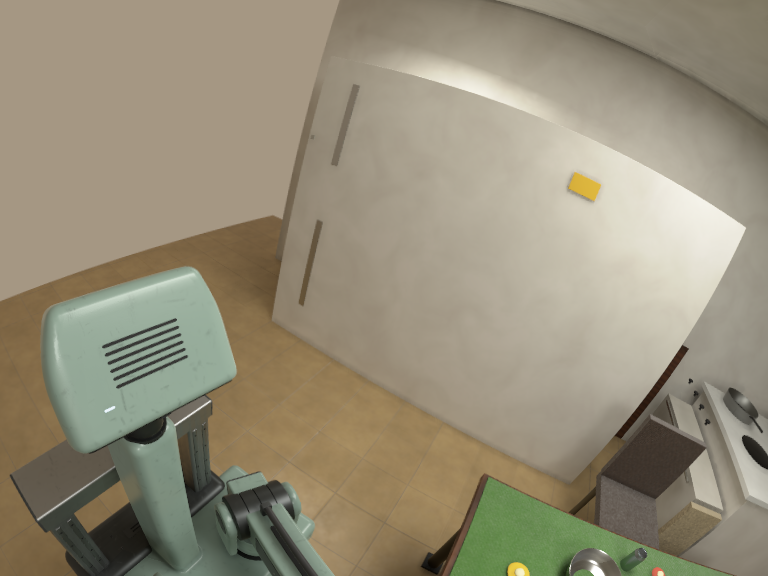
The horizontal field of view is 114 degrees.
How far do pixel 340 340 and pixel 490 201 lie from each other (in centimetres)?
149.5

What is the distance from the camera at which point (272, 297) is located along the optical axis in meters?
3.434

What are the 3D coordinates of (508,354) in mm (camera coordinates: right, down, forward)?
(775, 414, 2302)

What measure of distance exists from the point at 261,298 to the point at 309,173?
1348mm

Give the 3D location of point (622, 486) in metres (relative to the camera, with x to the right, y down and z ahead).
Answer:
(1.418, 1.180, 1.785)

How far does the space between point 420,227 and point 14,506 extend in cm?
280.2

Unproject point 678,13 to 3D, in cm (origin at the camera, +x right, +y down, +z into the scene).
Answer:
(153.2, -142.8, 122.9)

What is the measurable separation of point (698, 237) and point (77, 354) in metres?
2.385

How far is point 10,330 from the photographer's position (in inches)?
75.00

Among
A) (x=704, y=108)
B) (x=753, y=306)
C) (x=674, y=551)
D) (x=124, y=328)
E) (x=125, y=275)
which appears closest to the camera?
(x=124, y=328)

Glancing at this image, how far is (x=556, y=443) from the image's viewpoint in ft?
7.635

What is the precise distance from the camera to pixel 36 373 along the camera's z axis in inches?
69.40

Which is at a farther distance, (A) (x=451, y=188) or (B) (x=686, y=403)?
(B) (x=686, y=403)

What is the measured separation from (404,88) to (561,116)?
1.271 metres

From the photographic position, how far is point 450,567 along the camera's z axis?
1.022 m

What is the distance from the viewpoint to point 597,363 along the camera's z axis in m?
2.055

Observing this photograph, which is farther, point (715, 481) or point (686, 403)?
point (686, 403)

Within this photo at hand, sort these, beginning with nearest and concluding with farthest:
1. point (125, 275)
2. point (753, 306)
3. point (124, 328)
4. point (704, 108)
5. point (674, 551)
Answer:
point (124, 328)
point (674, 551)
point (704, 108)
point (753, 306)
point (125, 275)

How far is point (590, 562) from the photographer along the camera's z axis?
1.069 metres

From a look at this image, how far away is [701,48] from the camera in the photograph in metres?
1.418

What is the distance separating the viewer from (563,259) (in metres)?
1.983

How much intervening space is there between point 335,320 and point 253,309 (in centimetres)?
84.8

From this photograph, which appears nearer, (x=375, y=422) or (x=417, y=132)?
(x=417, y=132)
